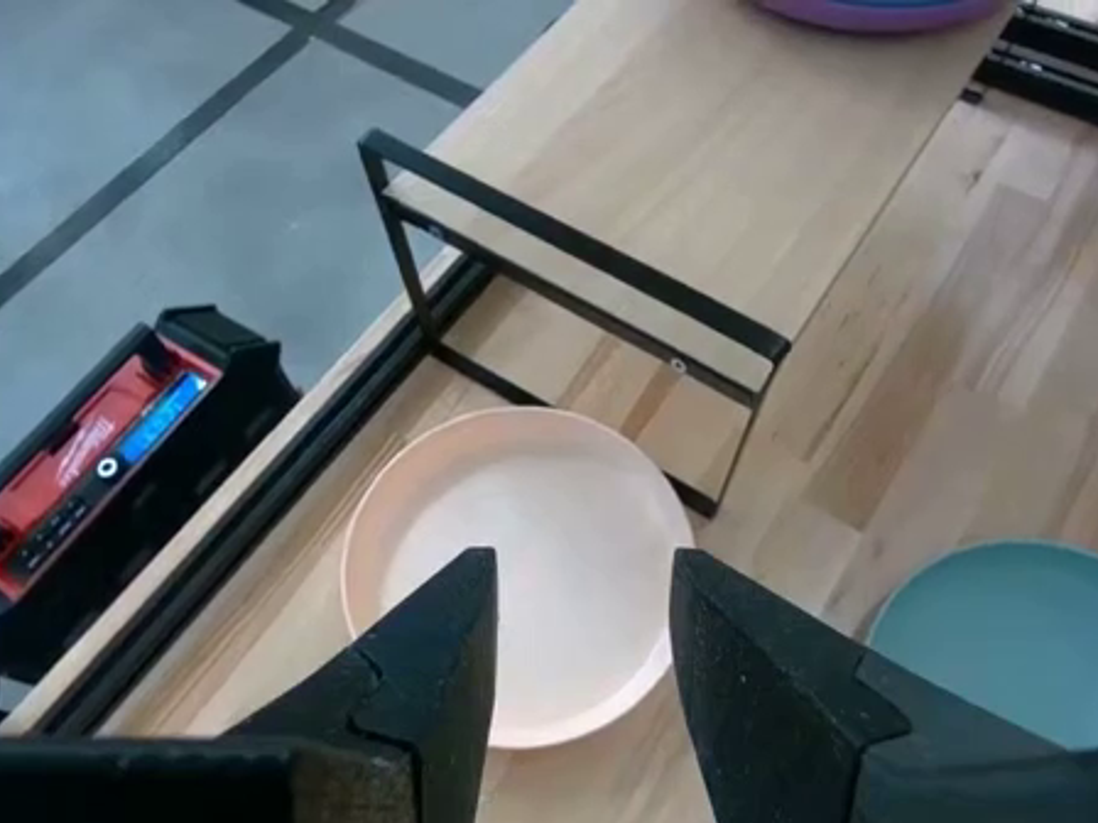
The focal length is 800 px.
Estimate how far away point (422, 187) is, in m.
0.368
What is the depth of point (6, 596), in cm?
92.5
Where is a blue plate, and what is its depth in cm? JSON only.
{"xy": [1025, 623], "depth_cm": 40.4}
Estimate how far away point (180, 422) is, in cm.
102.7
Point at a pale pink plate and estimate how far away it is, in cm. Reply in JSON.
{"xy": [525, 481], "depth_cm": 46.0}
